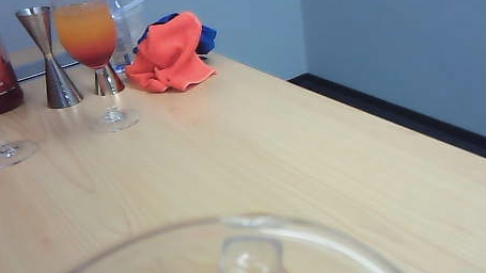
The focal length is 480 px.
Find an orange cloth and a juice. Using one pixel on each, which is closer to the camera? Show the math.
Orange cloth: pixel (167, 63), depth ≈ 87.3 cm
Juice: pixel (85, 28), depth ≈ 67.1 cm
Comparison: 67.1 < 87.3
Closer to the camera: juice
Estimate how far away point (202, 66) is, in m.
0.906
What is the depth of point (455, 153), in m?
0.616
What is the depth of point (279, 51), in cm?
254.9
